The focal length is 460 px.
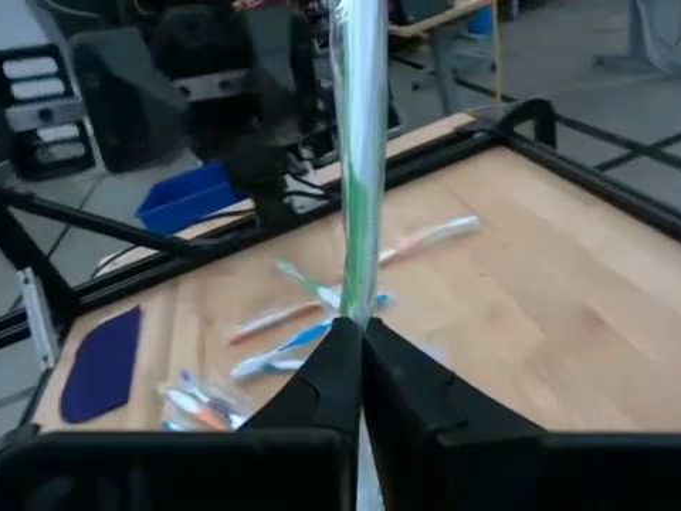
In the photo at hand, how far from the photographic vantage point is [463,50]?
383.0cm

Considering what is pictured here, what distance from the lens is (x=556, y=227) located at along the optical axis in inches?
20.46

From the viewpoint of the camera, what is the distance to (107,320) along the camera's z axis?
663 millimetres

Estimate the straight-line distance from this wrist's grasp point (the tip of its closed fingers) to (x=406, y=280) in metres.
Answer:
0.42

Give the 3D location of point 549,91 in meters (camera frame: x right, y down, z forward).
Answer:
(1.299, -1.021, 2.926)

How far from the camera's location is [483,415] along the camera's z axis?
6.2 centimetres

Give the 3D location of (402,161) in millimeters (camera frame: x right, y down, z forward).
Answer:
(97, -150, 738)

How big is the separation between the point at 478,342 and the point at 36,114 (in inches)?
14.76

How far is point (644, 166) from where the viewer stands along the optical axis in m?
2.01

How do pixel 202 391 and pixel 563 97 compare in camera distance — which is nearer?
pixel 202 391

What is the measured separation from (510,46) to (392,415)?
443.6cm

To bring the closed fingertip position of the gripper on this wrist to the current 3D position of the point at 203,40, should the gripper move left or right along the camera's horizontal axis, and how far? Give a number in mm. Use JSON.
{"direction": "left", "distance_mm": 68}

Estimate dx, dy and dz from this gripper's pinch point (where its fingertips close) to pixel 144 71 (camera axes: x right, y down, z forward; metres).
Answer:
(-0.082, -0.093, 0.069)

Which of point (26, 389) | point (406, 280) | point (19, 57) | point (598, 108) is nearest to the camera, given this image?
point (19, 57)

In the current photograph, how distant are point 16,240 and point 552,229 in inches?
27.61

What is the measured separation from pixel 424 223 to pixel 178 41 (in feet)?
1.46

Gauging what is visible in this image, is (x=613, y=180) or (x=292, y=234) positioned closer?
(x=613, y=180)

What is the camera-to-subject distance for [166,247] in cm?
68.0

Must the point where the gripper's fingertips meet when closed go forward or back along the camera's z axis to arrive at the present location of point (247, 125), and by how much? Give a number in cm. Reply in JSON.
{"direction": "forward", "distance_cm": 12.5}

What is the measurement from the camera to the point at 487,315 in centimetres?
44.6

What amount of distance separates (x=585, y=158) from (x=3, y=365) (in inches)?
122.80

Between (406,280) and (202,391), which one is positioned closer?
(202,391)

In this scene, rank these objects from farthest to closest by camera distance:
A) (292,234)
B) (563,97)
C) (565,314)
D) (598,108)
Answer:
(563,97), (598,108), (292,234), (565,314)

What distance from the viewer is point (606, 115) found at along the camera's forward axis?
245.4 cm

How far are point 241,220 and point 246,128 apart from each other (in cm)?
52.8

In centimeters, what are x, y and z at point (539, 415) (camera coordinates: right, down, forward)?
(14.9, 12.0, 35.1)

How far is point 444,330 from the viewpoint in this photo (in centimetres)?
44.8
